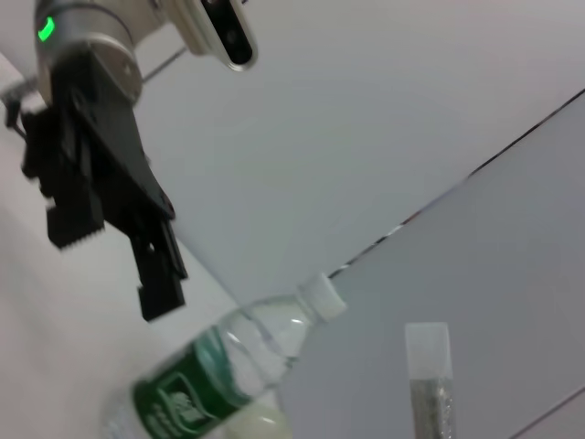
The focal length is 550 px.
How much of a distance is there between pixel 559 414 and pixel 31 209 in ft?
1.651

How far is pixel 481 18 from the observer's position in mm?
769

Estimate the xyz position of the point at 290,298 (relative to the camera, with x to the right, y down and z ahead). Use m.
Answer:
(-0.006, 0.053, 0.379)

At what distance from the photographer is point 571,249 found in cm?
63.5

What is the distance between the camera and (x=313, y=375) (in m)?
0.737

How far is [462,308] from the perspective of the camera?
66.7 cm

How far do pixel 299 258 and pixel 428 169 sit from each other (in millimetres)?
237

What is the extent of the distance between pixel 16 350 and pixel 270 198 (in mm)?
502

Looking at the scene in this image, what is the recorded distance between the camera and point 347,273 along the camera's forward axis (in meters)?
0.855

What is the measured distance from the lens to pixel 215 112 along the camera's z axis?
0.766 metres

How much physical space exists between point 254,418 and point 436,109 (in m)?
0.515

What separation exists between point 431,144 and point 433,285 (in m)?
0.220

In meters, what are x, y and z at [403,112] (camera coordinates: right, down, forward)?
(0.151, -0.156, 0.798)

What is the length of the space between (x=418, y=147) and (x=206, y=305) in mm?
381

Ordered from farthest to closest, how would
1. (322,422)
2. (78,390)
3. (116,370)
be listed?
(322,422), (116,370), (78,390)

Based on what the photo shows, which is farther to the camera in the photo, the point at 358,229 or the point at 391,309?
the point at 358,229

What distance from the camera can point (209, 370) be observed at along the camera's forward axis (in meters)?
0.358

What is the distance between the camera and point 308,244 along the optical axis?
0.850 meters

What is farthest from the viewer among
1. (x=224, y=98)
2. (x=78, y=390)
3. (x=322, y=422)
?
(x=224, y=98)

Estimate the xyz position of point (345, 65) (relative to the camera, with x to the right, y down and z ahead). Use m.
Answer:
(0.064, -0.215, 0.765)

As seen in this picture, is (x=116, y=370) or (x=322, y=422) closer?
(x=116, y=370)

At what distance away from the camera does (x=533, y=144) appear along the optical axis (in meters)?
0.814
